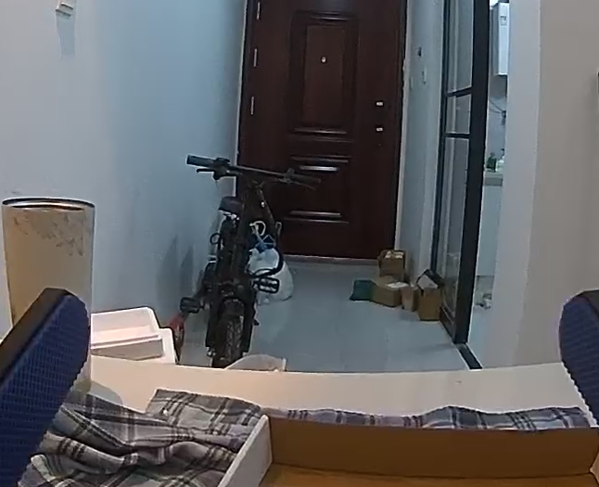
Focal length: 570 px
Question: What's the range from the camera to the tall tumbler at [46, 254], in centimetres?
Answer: Looks like 42 cm.

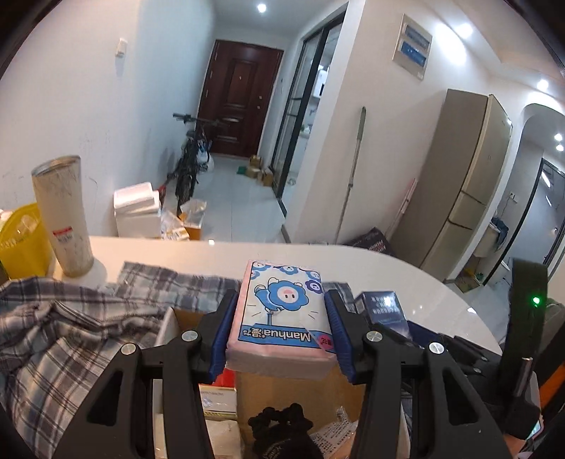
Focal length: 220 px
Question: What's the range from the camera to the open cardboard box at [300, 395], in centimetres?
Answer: Looks like 18 cm.

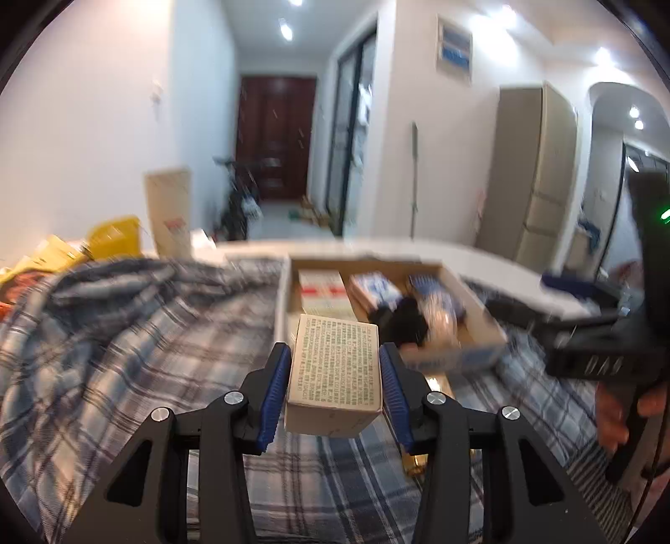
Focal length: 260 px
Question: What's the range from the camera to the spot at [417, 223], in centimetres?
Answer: Looks like 165 cm.

